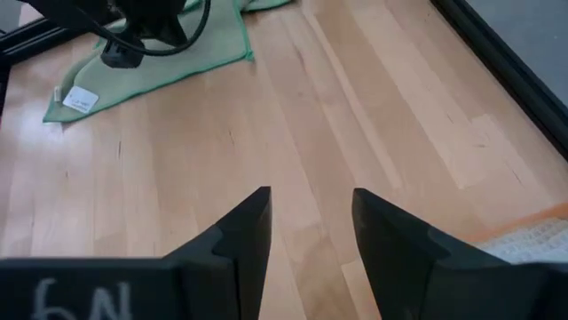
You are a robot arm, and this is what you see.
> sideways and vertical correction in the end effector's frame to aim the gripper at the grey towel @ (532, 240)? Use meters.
0.184m right, 0.082m down.
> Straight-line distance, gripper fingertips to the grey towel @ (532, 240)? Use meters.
0.222m.
